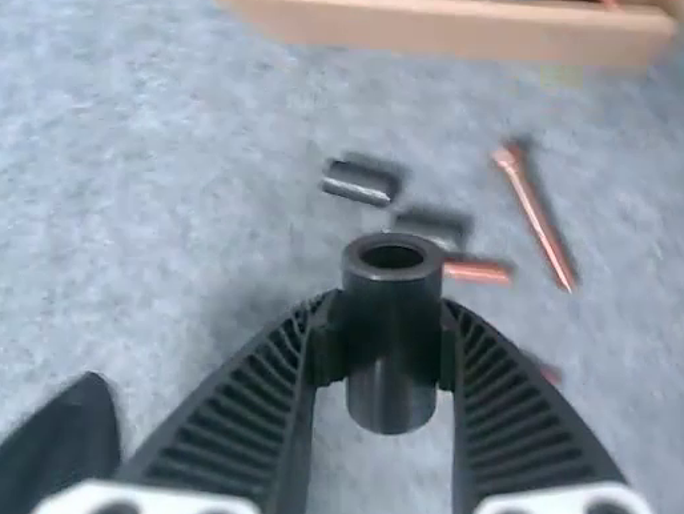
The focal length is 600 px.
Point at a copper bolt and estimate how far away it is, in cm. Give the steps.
Pixel: (509, 155)
Edges: (503, 145), (575, 285)
Size in pixels = √((575 - 503)² + (285 - 145)²) = 157 px
Actual size ≈ 7.4 cm
Distance from the camera = focal length × actual size / size in pixels = 600 × 7.4 / 157 = 28.3 cm
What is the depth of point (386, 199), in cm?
28.7
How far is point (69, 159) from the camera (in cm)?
33.6
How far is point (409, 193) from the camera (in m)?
0.30
